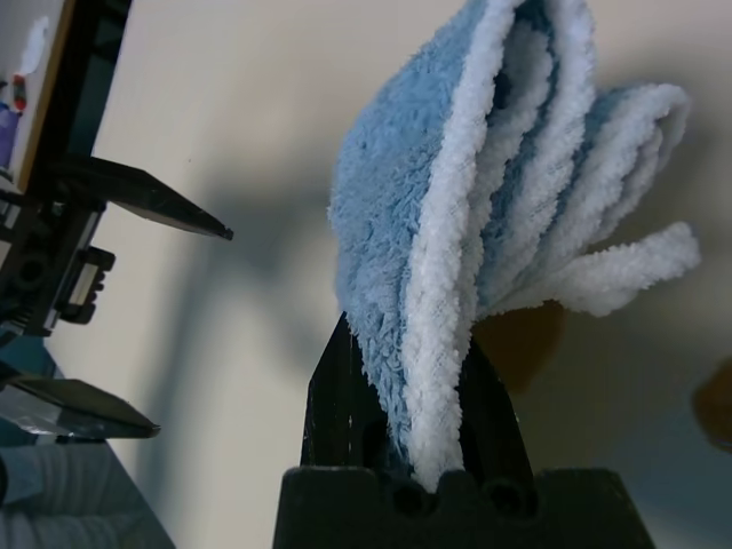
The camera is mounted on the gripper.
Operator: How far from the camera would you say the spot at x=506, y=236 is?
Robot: 9.3 centimeters
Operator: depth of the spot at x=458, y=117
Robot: 7.8 centimeters
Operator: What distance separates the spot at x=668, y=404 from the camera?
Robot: 12.5 centimeters
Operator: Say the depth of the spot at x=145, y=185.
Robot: 16.3 centimeters
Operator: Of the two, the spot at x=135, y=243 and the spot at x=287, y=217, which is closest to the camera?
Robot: the spot at x=287, y=217
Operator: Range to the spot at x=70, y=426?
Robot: 14.7 centimeters
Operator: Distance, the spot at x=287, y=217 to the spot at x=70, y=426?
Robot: 14.9 centimeters
